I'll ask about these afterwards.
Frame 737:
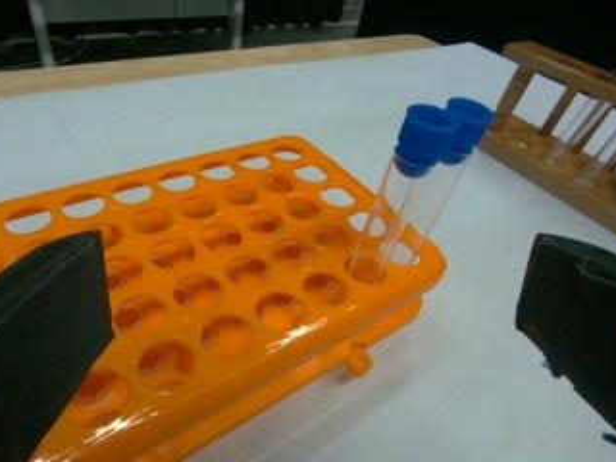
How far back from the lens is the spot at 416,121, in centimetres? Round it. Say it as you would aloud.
thirteen centimetres
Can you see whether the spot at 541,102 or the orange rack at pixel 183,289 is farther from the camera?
the spot at 541,102
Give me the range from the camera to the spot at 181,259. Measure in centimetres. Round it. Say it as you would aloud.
seventeen centimetres
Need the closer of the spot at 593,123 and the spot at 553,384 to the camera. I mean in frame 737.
the spot at 553,384
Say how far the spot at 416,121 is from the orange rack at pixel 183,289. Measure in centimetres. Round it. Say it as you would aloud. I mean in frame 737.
ten centimetres
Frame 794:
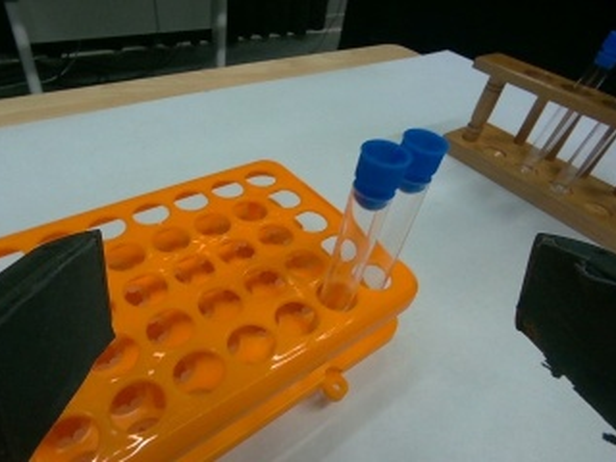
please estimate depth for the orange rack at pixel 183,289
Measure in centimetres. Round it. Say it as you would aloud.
seventeen centimetres
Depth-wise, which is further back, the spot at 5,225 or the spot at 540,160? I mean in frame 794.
the spot at 540,160
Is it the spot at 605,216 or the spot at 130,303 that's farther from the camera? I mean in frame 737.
the spot at 605,216
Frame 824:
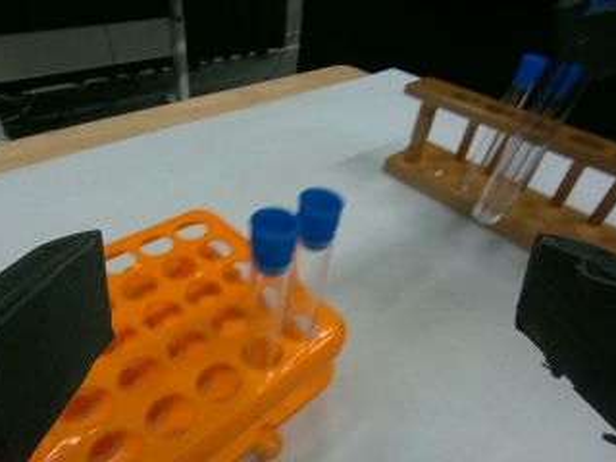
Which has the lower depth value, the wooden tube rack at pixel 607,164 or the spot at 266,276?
the spot at 266,276
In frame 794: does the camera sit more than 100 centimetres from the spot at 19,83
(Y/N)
Y
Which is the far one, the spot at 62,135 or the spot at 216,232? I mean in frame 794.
the spot at 62,135
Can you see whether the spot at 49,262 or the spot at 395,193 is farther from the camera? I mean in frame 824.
the spot at 395,193
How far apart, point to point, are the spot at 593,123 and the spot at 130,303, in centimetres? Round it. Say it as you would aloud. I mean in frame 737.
thirty-six centimetres
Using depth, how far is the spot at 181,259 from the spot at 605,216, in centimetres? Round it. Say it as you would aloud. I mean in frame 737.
thirty-two centimetres
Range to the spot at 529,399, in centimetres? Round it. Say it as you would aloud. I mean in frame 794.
twenty-two centimetres
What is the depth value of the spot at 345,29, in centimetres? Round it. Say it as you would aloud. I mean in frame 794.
one hundred forty-eight centimetres
